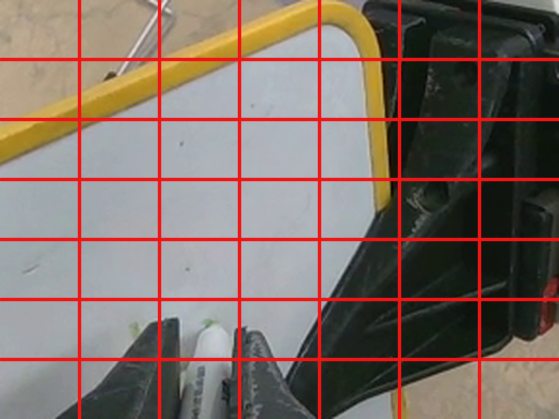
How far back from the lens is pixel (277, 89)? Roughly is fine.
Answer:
175 millimeters
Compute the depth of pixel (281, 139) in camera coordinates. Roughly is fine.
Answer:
181 millimeters
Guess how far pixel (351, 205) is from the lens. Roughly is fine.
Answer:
206 millimeters
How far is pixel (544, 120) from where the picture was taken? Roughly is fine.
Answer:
213 millimeters
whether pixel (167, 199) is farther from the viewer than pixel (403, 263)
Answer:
No
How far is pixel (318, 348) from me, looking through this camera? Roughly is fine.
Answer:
207 millimeters
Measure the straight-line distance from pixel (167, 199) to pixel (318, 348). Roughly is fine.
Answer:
69 millimeters
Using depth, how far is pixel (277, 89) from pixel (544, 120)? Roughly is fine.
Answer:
83 millimeters
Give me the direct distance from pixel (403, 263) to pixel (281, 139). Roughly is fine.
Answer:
53 millimeters
